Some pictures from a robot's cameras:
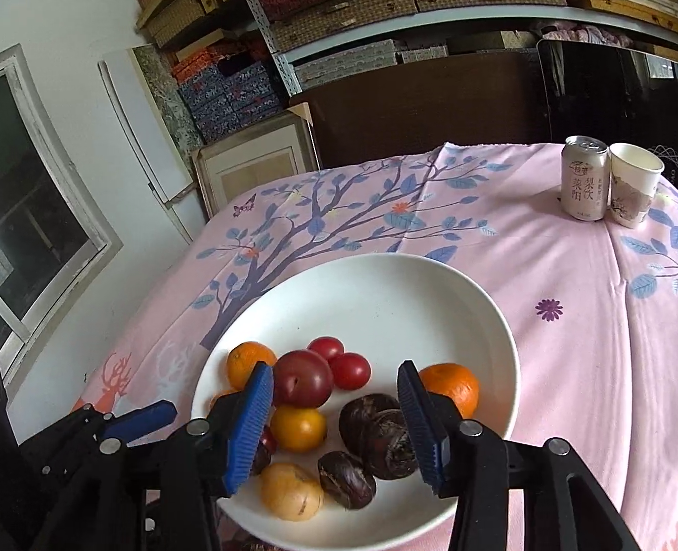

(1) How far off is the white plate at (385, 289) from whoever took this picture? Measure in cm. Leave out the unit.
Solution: 28.6
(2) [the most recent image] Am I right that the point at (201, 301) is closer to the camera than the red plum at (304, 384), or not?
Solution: No
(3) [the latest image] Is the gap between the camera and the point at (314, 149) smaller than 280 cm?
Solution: Yes
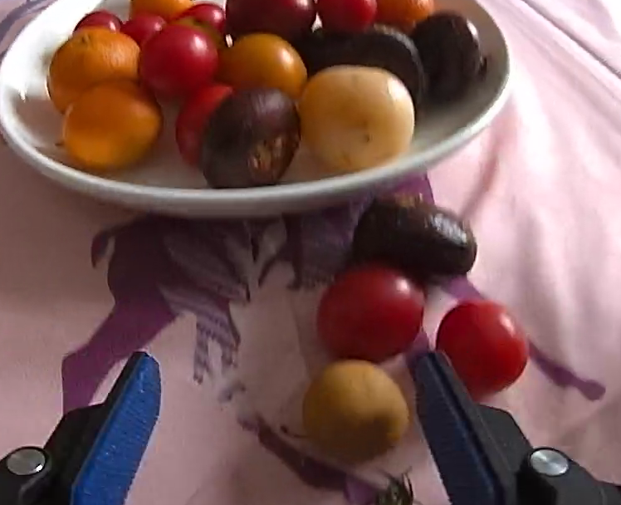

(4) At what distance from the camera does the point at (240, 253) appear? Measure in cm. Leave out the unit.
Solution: 18.5
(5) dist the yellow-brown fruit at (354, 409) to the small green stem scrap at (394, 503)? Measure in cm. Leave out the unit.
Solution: 3.1
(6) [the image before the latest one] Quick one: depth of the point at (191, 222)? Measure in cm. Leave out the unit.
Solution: 144.4
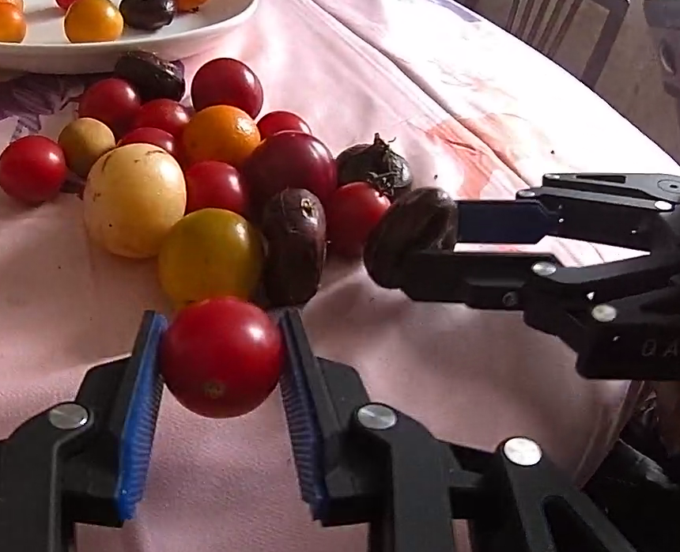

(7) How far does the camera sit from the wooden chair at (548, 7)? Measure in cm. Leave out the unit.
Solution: 87.3
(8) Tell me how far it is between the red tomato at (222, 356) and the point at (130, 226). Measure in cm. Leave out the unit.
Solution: 7.8
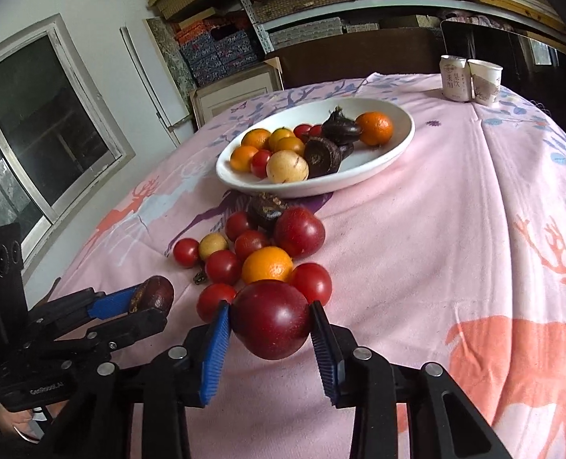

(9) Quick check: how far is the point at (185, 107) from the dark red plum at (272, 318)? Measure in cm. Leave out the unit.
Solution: 173.7
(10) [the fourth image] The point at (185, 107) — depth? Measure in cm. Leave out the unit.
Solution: 144.7
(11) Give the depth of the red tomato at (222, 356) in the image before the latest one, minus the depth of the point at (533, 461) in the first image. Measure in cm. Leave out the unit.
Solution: 3.9
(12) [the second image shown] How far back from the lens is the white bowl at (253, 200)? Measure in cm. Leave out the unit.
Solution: 15.4
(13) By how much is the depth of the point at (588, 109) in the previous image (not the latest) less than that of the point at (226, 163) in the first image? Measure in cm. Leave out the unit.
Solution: 86.7
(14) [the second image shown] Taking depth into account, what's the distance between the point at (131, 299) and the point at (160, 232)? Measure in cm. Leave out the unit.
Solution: 3.1
